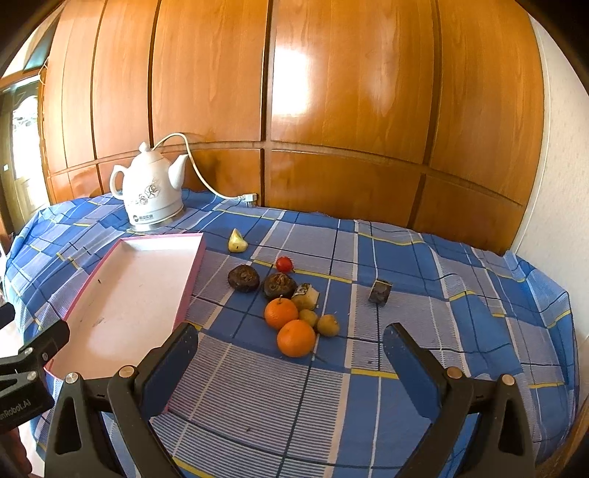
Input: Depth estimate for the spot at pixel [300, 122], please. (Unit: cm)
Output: 45 centimeters.
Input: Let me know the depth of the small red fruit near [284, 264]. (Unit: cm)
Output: 35 centimeters.
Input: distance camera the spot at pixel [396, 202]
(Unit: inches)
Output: 20 inches.
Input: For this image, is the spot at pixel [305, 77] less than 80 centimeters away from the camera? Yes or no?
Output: Yes.
